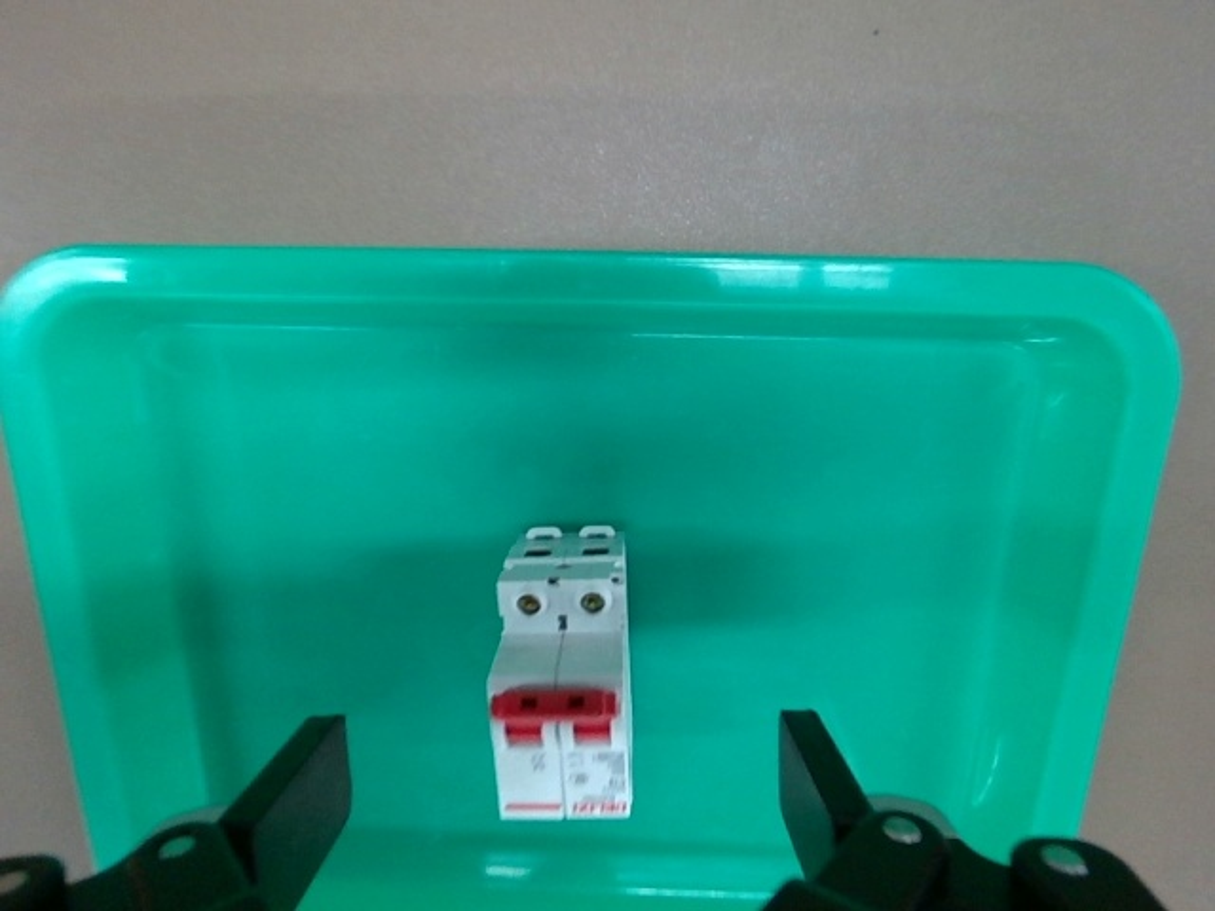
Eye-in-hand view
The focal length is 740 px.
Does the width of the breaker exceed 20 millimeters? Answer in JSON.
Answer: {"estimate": true}
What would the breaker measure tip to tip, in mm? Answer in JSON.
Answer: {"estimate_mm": 85}
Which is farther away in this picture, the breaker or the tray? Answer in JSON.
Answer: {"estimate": "tray"}
